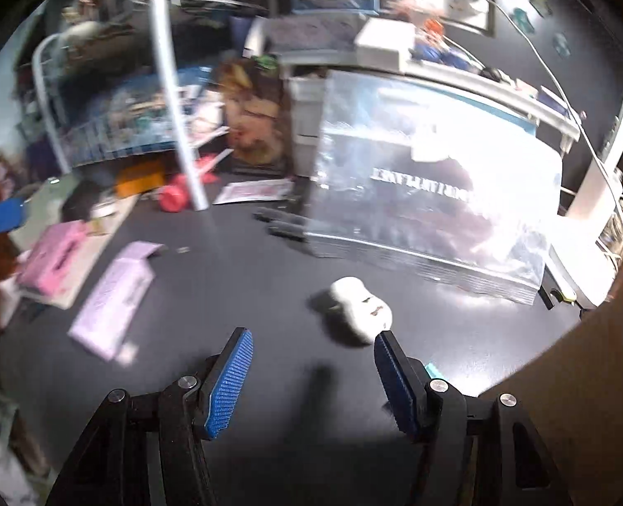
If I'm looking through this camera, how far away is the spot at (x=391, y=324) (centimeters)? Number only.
16.6

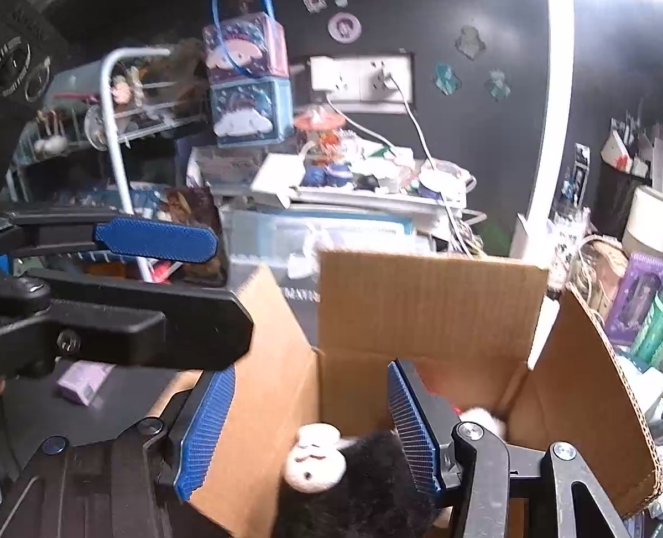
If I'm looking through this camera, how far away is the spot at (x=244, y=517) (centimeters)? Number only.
12.5

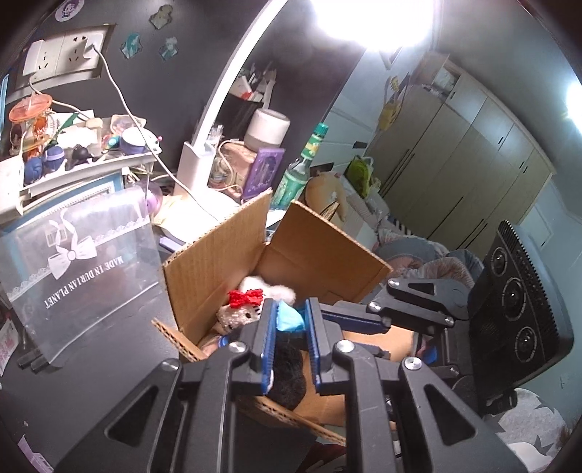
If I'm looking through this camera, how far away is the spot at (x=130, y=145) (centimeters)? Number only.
20.1

